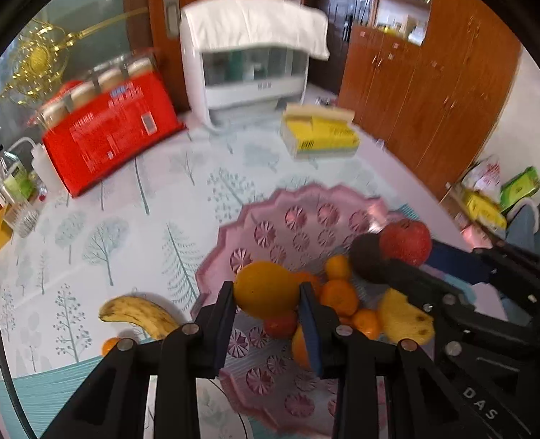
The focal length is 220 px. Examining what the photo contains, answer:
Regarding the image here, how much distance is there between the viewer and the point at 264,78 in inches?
15.11

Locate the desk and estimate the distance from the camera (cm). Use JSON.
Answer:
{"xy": [128, 219], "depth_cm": 30.4}

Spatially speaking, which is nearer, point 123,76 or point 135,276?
point 135,276

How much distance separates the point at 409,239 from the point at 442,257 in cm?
3.5

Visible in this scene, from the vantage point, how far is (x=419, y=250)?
0.10 meters

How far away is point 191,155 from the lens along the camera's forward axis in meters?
0.40

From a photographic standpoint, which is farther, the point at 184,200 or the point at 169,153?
the point at 169,153

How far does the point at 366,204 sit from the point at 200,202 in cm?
24.0

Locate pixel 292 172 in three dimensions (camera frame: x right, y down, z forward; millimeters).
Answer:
(40, -82, 379)

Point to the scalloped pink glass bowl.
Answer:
(300, 219)

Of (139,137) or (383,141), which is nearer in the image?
(139,137)

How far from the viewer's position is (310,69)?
2591mm

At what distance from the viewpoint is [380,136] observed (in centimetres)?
170.7

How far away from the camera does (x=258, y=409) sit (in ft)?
0.40

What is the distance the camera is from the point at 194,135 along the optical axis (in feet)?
1.46

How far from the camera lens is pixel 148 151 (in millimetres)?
412

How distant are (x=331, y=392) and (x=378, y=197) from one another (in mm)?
231

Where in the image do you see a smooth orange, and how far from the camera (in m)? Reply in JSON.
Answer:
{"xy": [264, 290], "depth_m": 0.103}

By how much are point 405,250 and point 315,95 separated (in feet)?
9.49

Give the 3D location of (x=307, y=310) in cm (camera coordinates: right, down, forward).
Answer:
(1.8, 4.2, 9.5)
